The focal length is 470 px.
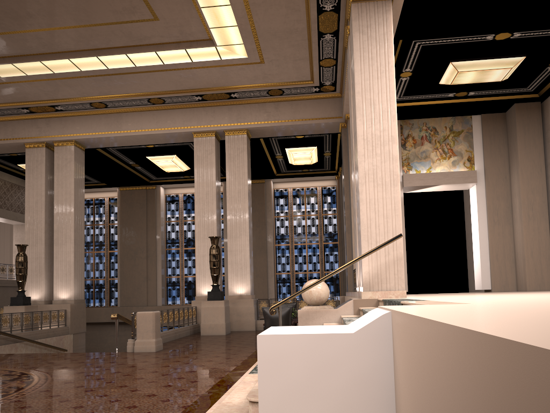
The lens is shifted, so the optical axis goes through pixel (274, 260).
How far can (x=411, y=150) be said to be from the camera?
1455 centimetres

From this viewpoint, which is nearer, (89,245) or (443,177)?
(443,177)

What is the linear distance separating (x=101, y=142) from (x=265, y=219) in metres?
8.09

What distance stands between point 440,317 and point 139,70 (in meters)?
13.0

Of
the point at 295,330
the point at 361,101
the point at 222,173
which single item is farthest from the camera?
the point at 222,173

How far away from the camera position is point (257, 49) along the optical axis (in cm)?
1207

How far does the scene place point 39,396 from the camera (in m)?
5.41

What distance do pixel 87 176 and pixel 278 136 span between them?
9.80 metres

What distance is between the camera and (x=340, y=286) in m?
21.7

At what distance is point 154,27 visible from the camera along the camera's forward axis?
11154 mm

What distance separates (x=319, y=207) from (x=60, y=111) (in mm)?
11506

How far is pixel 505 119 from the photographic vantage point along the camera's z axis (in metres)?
14.2

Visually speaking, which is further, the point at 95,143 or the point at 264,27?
the point at 95,143

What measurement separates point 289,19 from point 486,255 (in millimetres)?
8658

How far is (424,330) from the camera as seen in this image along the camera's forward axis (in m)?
2.14

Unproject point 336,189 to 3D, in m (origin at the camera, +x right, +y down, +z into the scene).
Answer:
(2.87, -3.34, 22.05)

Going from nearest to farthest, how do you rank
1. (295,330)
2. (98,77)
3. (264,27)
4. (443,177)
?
(295,330), (264,27), (98,77), (443,177)

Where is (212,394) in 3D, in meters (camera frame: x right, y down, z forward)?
(-0.69, 1.48, 5.27)

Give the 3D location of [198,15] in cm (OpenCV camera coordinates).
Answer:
(-174, -556, 1075)

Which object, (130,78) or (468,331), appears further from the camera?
(130,78)

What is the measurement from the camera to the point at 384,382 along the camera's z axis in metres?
3.19

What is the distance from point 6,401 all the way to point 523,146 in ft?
45.4

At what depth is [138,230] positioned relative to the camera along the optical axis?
876 inches
